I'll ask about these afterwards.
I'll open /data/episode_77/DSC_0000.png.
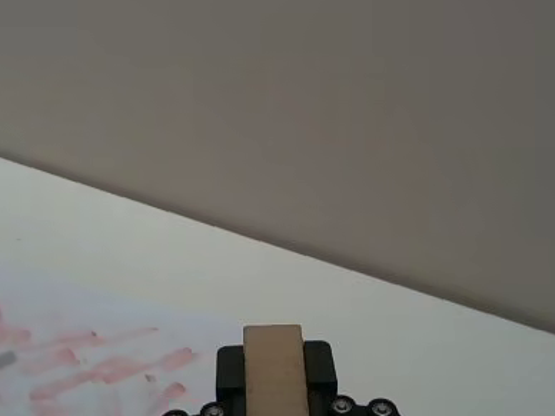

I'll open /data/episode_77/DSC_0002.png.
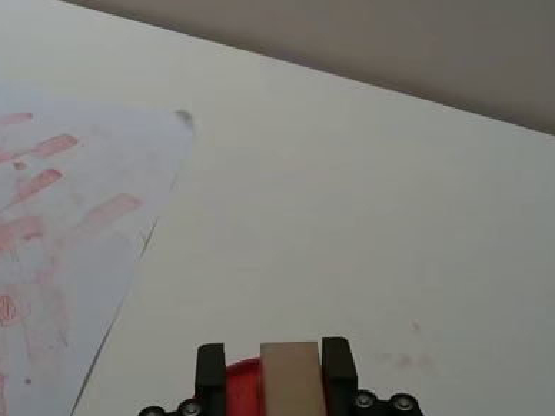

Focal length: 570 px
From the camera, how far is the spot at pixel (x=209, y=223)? 0.267 metres.
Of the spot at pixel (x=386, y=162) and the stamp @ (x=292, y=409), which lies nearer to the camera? The stamp @ (x=292, y=409).
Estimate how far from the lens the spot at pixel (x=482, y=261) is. 0.268 metres.
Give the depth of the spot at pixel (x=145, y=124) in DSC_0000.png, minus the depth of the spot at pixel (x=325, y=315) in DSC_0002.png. 0.229 metres.
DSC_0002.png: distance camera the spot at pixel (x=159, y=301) 0.233 metres.
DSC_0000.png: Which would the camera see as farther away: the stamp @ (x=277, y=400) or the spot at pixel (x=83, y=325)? The spot at pixel (x=83, y=325).
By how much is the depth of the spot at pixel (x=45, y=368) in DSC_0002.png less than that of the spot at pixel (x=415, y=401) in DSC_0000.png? 0.124 metres.
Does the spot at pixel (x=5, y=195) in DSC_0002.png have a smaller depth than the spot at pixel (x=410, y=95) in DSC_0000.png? Yes.
